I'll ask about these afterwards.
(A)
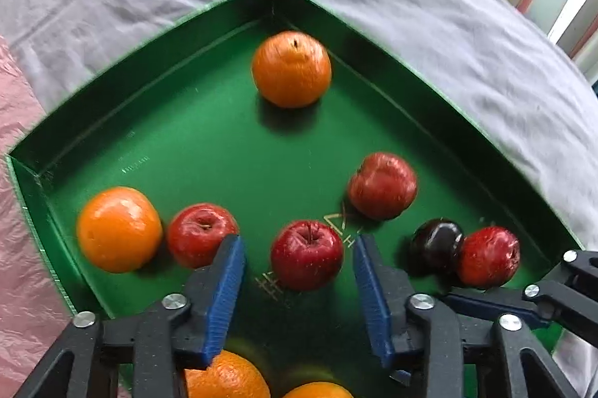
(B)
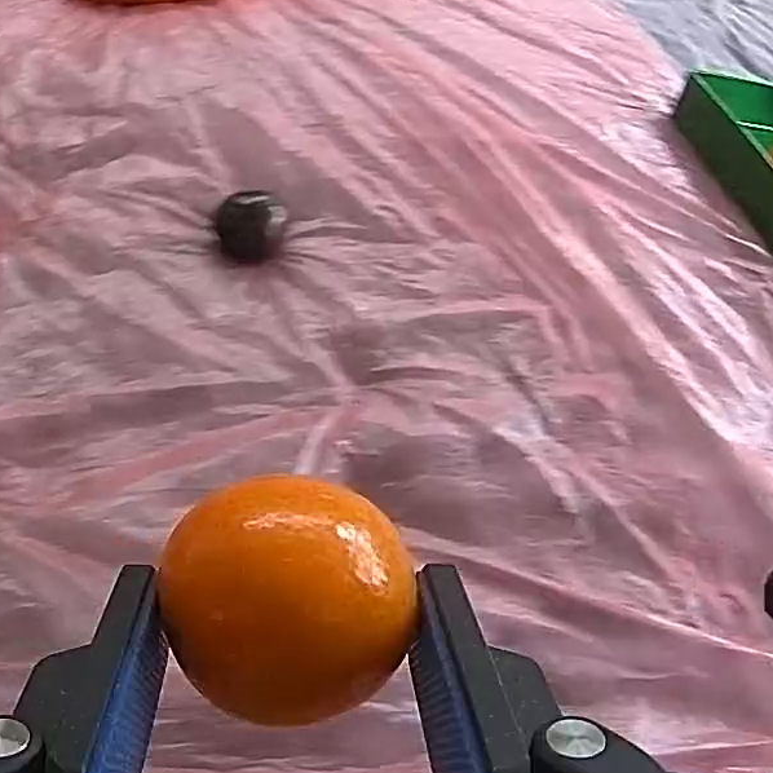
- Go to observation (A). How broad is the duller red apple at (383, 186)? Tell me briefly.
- The duller red apple at (383, 186): about 1.2 inches.
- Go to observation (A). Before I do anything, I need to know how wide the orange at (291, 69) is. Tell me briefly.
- Maybe 1.7 inches.
